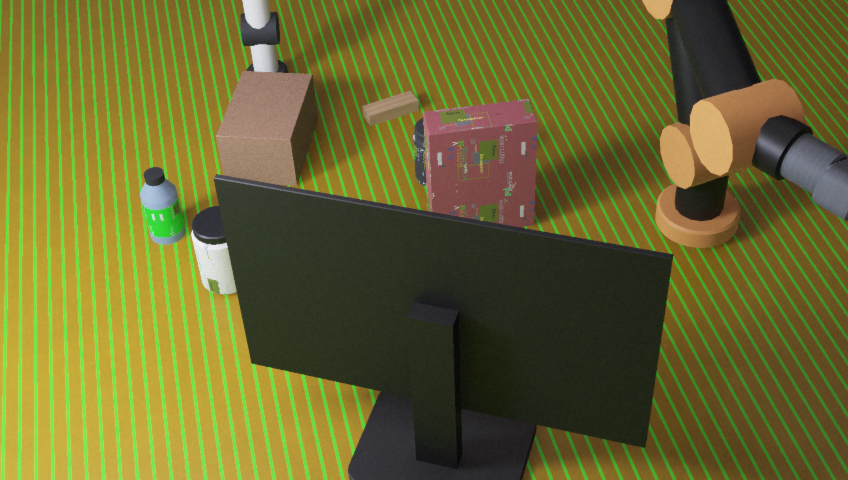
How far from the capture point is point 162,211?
1852 mm

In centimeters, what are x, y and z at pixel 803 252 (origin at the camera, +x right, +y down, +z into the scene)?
(57.3, 1.9, 183.3)

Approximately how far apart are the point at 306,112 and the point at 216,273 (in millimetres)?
376

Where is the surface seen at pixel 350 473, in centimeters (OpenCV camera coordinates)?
(-9.4, 30.0, 155.7)

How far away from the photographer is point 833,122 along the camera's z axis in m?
2.06

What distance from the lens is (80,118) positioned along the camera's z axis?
7.039ft

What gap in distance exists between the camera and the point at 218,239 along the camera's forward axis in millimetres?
1734

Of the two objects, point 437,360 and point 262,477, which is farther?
point 262,477

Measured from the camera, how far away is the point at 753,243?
1.85 m

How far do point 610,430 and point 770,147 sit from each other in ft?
1.27

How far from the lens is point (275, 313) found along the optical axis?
1492mm

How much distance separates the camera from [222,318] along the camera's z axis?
1.78 meters

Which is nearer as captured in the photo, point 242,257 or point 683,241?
point 242,257

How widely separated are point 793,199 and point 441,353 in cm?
78.7

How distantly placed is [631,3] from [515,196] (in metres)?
0.69

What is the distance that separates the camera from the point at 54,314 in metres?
1.80

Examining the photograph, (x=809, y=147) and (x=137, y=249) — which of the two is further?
(x=137, y=249)
